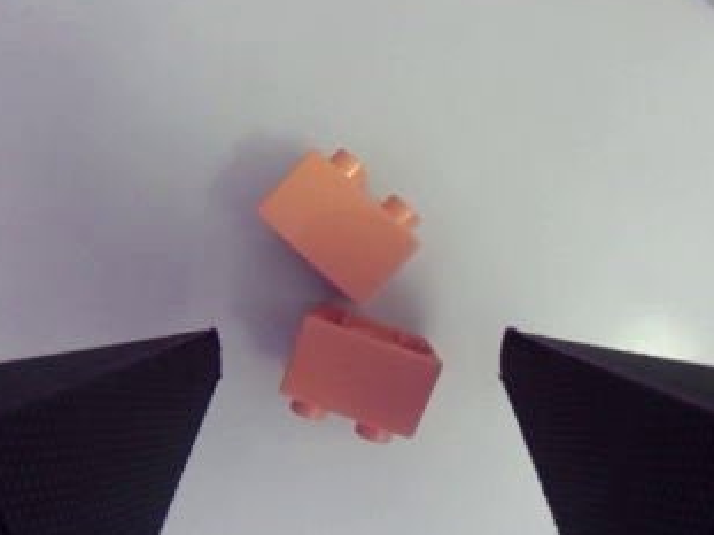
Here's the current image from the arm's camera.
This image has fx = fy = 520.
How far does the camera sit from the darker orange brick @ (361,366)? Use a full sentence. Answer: The darker orange brick @ (361,366) is at a depth of 111 millimeters.
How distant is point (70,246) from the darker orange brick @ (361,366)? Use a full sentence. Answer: The real-world distance between the darker orange brick @ (361,366) and point (70,246) is approximately 98 millimeters.
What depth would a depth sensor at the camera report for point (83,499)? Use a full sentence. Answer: The camera sees point (83,499) at a depth of 55 millimeters.
